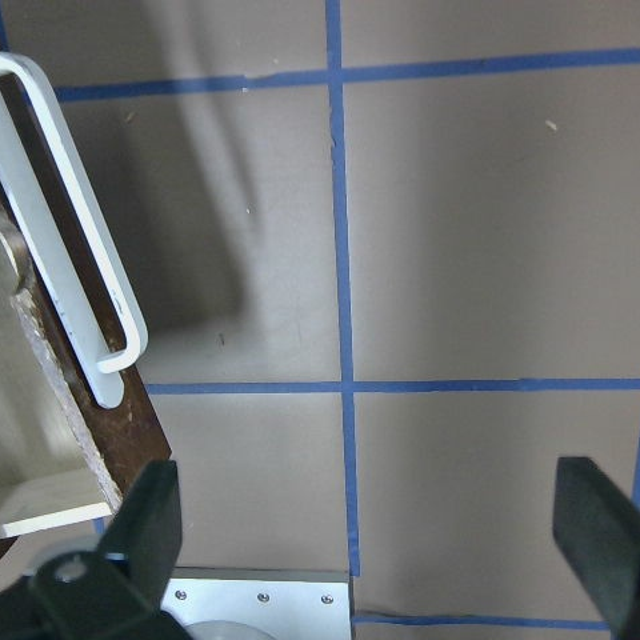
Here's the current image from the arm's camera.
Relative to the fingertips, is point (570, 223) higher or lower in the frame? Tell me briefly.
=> Point (570, 223) is higher in the frame.
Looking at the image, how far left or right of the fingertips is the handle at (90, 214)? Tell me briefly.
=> 5.2 inches left or so.
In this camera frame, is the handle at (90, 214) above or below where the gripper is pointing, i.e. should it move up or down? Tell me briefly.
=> Shift up.
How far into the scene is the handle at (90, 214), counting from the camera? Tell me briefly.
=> 12.3 inches, roughly.
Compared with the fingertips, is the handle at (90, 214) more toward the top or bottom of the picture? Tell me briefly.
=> The handle at (90, 214) is nearer the top of the picture than the fingertips.
